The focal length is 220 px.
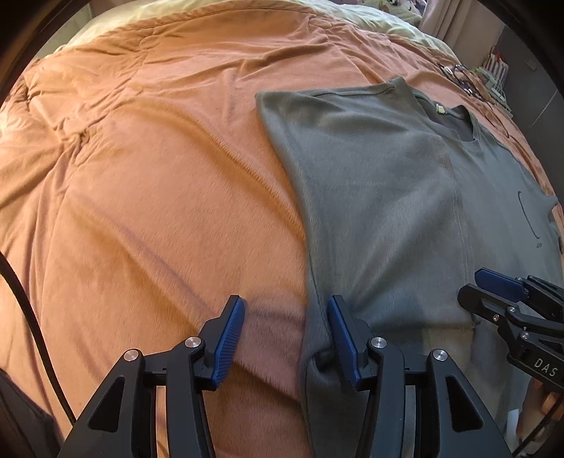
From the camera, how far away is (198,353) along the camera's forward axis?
2.70 inches

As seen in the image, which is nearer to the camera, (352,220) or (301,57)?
(352,220)

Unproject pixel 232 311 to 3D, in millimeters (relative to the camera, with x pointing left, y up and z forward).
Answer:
(24, -33, 97)

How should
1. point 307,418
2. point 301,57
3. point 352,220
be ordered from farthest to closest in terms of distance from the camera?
point 301,57
point 352,220
point 307,418

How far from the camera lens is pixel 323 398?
0.093 meters

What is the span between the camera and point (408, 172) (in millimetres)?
161

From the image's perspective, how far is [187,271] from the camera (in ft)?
0.384

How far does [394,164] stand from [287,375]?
17.9 cm

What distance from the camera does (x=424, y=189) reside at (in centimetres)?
15.8

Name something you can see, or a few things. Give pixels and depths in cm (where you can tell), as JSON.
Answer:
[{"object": "orange blanket", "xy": [140, 175], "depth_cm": 14.3}, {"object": "grey-green t-shirt", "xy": [387, 175], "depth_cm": 15.6}, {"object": "pale yellow sheet", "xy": [370, 17]}, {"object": "black cable", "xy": [21, 299]}]

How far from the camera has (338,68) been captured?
0.787ft

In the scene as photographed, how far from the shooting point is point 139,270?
114 mm

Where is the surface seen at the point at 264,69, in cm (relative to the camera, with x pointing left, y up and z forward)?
(2.3, 22.8, 21.9)

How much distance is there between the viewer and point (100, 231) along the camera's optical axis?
121 mm

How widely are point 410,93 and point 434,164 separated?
0.400ft

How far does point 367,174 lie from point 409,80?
0.957 feet

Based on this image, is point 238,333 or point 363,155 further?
point 363,155

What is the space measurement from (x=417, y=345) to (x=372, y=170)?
13.4cm
